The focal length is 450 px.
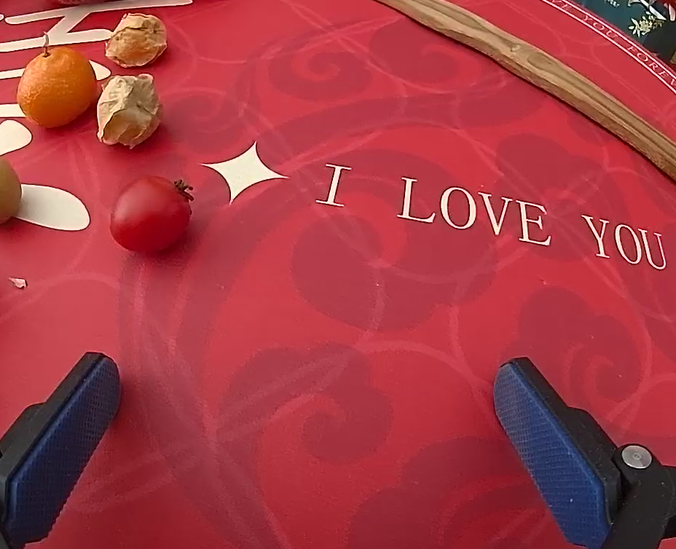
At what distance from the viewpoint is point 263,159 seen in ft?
0.508

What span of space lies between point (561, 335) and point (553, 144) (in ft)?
0.292

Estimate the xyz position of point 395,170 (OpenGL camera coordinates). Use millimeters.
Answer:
(21, 37, -156)

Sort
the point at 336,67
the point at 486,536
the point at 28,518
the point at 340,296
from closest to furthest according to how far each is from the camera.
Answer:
1. the point at 28,518
2. the point at 486,536
3. the point at 340,296
4. the point at 336,67

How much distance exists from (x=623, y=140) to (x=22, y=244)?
0.261 m

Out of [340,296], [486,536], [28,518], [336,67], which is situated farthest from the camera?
[336,67]

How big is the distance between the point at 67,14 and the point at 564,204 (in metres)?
0.301

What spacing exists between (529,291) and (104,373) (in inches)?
4.95

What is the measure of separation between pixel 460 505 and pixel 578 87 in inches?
7.51

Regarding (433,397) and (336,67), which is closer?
(433,397)

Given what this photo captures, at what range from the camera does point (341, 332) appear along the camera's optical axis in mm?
125

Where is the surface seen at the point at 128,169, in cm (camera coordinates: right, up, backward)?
(-7.7, 3.8, -14.9)

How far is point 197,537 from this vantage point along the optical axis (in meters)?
0.093

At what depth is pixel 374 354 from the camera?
12.2cm

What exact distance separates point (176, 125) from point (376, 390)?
0.124m

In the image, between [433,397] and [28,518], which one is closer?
[28,518]

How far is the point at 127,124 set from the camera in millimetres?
139

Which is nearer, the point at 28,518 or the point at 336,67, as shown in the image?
the point at 28,518

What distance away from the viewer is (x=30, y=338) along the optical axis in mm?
113

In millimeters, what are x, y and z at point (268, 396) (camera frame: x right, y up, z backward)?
(-18, -32, -114)

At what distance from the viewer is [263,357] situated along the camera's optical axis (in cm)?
11.9

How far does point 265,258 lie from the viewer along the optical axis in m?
0.135

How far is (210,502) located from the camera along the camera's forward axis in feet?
0.323
